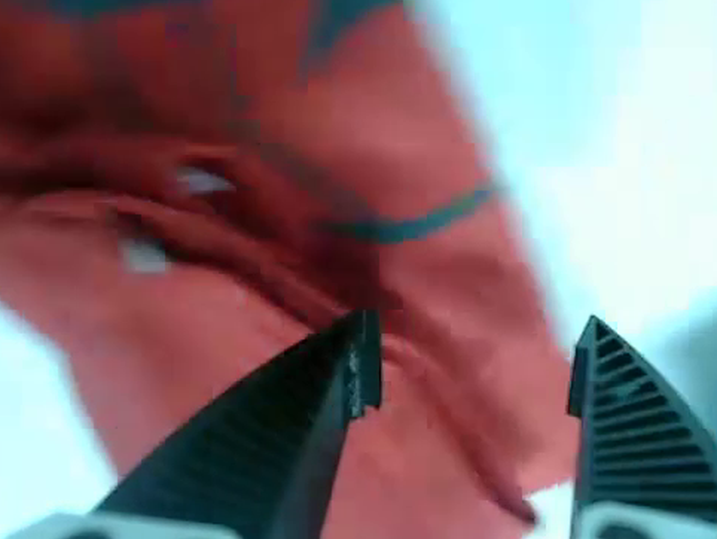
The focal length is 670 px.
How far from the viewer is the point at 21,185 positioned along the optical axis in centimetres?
13.8

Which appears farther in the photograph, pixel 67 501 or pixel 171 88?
pixel 67 501

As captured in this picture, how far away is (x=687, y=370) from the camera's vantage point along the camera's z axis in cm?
15.7

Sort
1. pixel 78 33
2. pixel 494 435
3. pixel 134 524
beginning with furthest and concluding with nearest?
pixel 494 435 → pixel 78 33 → pixel 134 524

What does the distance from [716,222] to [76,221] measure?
5.28 inches

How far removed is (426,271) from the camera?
0.474 ft

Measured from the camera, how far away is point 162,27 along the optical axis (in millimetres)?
127

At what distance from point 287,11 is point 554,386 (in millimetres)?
100

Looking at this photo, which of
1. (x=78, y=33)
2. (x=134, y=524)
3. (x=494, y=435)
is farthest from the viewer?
(x=494, y=435)

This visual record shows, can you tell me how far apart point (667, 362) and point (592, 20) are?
8.3 centimetres

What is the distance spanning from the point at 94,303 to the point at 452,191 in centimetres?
8.0

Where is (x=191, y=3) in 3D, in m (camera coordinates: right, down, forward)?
(-0.031, -0.049, 0.126)

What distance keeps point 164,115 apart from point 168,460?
0.070 m

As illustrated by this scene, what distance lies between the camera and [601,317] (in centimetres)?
15.1

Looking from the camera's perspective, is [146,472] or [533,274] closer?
[146,472]

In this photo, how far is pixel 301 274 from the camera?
0.147m

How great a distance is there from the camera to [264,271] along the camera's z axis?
0.146 metres

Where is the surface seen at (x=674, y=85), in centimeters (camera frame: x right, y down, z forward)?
(6.3, -3.7, 12.8)

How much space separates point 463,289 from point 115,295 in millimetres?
75

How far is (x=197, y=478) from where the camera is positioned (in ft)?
0.293

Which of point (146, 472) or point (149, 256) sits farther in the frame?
point (149, 256)

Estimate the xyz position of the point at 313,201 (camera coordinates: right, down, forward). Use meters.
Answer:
(-0.009, -0.014, 0.140)

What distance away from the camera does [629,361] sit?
0.364ft
